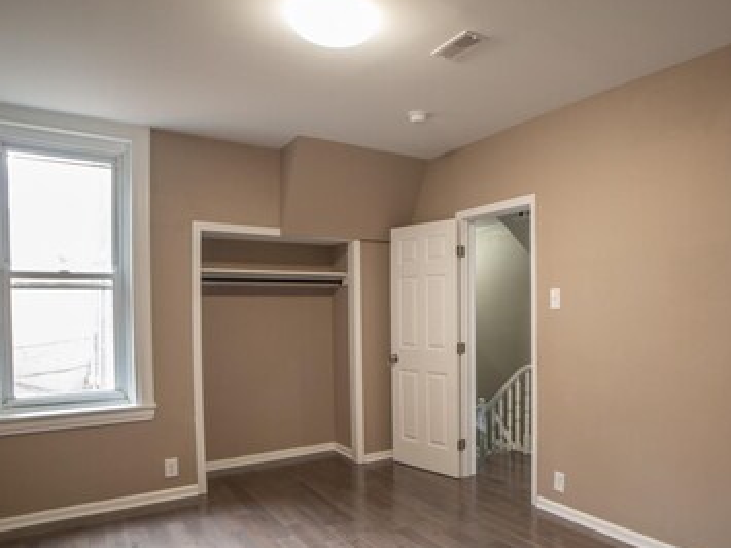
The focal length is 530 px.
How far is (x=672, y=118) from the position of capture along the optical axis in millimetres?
2628

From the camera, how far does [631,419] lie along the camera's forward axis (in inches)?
109

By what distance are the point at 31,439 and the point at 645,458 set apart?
148 inches

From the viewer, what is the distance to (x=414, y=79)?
10.2ft

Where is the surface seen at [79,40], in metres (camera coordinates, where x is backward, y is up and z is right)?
(-2.92, 1.06, -1.26)

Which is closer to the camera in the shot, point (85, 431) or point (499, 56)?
point (499, 56)

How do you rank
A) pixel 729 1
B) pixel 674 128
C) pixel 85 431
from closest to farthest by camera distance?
pixel 729 1 → pixel 674 128 → pixel 85 431

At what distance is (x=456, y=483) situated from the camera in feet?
13.2

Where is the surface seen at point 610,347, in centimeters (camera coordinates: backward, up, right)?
(-292, -43, 147)

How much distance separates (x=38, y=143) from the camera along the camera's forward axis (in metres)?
4.01

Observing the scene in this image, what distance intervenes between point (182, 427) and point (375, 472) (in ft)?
5.00

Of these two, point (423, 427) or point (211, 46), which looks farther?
point (423, 427)

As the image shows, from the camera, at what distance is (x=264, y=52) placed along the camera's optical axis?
9.51ft

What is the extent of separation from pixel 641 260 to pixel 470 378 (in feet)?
5.97

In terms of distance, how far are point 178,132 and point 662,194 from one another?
334cm

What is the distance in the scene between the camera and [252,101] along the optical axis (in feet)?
11.7

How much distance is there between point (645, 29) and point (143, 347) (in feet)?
12.0

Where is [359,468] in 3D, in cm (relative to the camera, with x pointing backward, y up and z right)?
(-459, -169, -2)

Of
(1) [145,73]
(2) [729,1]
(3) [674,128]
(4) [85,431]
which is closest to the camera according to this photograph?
(2) [729,1]

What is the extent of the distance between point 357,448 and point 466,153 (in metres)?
2.69

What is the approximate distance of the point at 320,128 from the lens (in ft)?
13.3

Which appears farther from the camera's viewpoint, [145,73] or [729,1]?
[145,73]

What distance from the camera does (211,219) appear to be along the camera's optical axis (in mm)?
4374
